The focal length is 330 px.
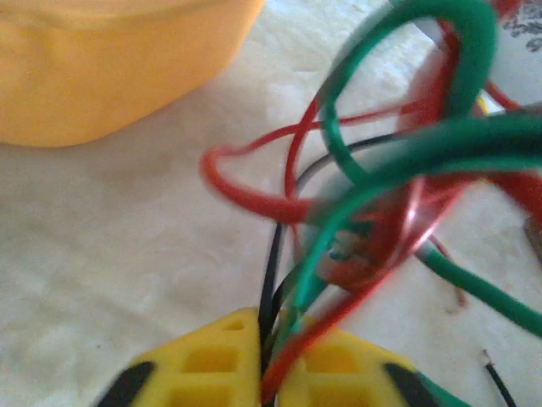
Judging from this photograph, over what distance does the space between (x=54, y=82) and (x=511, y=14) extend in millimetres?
463

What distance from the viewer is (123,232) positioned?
0.118 m

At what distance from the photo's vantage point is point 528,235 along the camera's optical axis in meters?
0.234

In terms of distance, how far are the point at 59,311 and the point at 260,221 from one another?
0.261ft

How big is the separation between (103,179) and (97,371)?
6.6 centimetres

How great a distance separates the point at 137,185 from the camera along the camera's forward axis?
12.9cm

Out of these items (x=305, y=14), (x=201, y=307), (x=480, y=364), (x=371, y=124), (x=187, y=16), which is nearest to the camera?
(x=187, y=16)

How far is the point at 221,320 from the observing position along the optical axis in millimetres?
84

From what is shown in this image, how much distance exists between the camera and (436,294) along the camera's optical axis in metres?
0.169

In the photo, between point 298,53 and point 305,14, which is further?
point 305,14

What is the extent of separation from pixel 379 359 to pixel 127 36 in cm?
9.5

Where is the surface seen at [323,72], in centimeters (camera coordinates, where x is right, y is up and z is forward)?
(4.0, 9.2, 23.0)

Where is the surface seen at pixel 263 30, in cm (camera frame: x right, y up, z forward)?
(-0.1, 11.9, 22.4)

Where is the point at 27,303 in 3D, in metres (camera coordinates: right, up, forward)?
(-0.069, -0.028, 0.096)

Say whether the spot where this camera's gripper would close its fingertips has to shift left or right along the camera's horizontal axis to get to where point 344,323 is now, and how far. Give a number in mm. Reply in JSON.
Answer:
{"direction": "right", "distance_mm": 32}

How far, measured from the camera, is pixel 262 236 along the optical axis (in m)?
0.142

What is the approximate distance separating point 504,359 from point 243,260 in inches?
5.73

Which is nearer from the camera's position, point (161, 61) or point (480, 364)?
point (161, 61)

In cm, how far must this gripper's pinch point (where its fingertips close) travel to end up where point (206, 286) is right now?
3.6

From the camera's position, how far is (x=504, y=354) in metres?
0.168

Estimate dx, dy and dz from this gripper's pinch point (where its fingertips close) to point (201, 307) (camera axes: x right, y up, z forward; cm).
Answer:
(-2.3, -0.1, 2.3)

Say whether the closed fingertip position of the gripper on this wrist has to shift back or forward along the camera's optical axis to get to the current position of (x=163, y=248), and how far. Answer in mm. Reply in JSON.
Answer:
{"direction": "forward", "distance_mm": 27}

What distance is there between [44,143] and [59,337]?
0.064 m

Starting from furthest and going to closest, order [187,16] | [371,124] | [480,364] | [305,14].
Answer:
[305,14] > [371,124] > [480,364] > [187,16]

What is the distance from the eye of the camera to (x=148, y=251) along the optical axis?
0.118 meters

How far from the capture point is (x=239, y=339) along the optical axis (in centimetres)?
7.4

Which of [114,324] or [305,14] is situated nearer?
[114,324]
